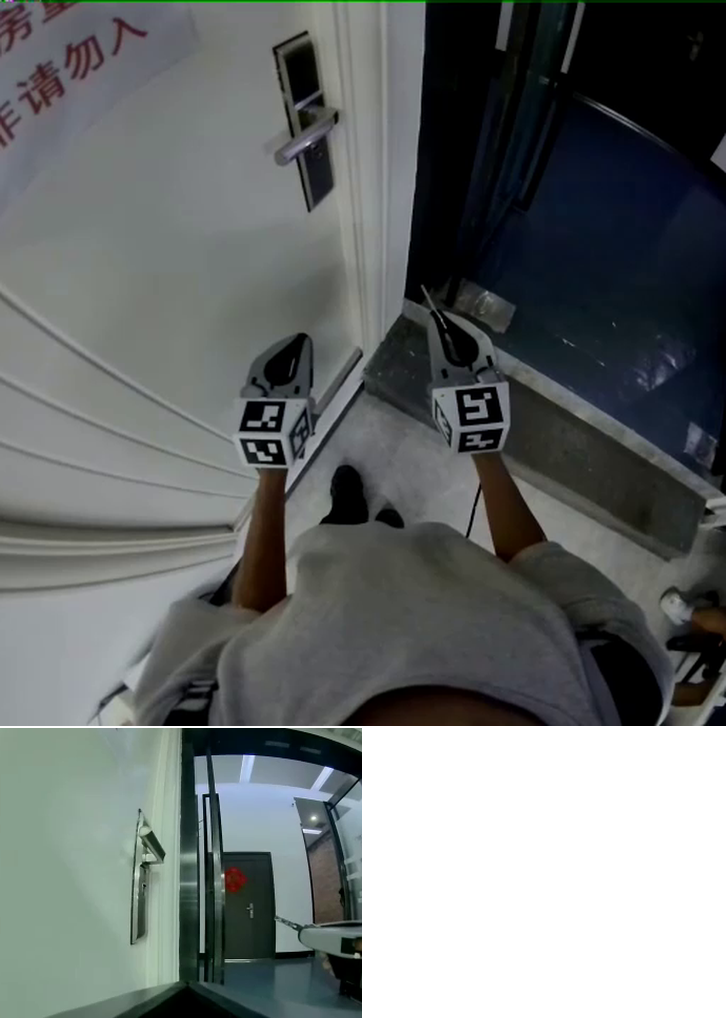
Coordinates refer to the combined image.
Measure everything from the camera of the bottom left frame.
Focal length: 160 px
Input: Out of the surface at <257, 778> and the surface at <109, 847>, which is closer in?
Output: The surface at <109, 847>.
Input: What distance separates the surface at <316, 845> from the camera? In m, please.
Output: About 2.86 meters.
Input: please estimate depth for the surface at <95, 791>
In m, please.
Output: About 0.24 meters.
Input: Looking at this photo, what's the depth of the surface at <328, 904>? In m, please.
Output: About 2.44 meters.
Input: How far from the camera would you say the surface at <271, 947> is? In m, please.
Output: About 2.38 meters.
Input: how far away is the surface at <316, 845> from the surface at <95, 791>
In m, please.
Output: About 4.07 meters.
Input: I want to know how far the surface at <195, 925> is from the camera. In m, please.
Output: About 0.65 meters.
